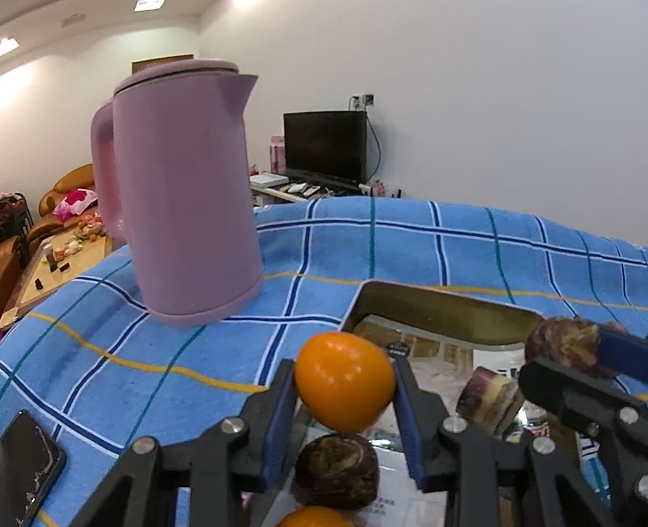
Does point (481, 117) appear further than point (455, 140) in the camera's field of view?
No

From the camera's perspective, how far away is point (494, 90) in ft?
3.557

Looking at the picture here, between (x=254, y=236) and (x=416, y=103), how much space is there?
1.520 meters

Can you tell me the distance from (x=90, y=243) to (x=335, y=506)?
1.890 m

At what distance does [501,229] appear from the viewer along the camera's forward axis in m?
0.340

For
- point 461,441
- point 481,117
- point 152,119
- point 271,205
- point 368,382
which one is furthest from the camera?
point 481,117

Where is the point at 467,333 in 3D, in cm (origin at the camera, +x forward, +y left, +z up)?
(22.4, -11.7, -5.6)

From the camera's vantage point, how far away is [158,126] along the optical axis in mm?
190

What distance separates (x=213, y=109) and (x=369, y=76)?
5.761 feet

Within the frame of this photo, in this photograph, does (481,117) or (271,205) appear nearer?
(271,205)

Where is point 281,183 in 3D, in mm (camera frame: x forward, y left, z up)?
(2175, 318, 592)

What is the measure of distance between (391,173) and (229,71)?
1625 millimetres

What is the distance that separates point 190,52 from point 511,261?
4688mm

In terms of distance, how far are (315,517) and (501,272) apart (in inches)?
12.70

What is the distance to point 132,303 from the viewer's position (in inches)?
11.14

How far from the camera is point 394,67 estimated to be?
1.442 meters

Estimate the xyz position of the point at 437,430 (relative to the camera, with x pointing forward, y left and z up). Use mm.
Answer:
(71, -31, -46)

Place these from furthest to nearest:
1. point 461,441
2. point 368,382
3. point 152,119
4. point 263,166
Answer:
point 263,166, point 152,119, point 368,382, point 461,441

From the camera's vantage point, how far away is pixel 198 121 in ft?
0.664

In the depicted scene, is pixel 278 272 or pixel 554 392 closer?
pixel 554 392

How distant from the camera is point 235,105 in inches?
8.70

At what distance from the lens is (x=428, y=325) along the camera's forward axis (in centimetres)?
23.5

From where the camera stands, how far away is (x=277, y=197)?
80.78 inches
